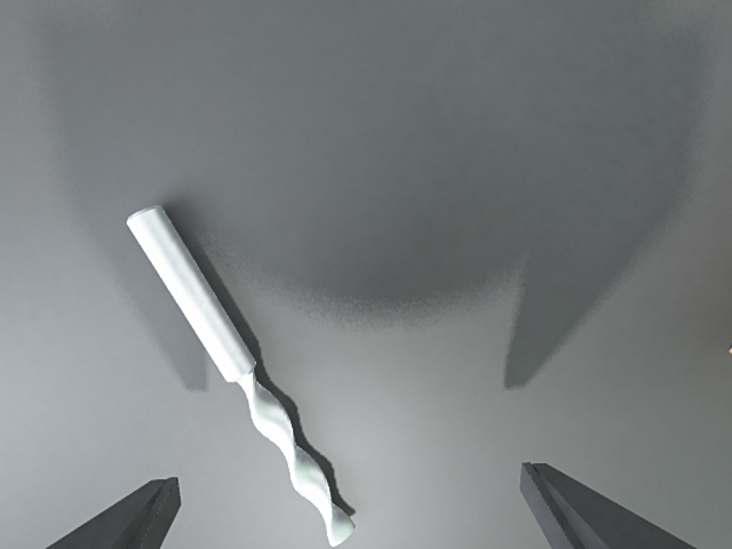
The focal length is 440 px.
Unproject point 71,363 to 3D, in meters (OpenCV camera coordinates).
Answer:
(-0.059, 0.018, 0.087)

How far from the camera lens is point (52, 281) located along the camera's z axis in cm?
8.3

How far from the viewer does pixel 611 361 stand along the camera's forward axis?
0.09m

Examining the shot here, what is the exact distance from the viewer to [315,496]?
0.09 m

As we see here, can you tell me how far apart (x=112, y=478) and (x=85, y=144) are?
69 millimetres

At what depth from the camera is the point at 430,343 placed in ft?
0.29

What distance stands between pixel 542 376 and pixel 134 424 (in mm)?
85

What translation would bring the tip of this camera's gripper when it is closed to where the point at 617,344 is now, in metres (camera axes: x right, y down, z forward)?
(0.054, -0.023, 0.011)

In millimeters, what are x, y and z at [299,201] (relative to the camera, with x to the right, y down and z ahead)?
(-12, -13, 81)

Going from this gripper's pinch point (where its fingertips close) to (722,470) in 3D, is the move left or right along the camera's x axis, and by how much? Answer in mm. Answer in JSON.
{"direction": "right", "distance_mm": 81}

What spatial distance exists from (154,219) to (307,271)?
0.092 ft

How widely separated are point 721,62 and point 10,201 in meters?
0.13

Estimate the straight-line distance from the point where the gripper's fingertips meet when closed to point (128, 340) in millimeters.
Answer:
51

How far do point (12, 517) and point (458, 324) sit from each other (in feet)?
0.35

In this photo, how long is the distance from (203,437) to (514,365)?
6.7 cm

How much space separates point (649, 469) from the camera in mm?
96

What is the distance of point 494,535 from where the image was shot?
9.9cm

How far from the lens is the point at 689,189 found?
0.269ft

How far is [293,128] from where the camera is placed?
0.08 m

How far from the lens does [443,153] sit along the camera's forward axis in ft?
0.26

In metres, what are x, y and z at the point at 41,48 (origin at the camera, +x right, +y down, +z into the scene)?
(-0.055, -0.038, 0.074)
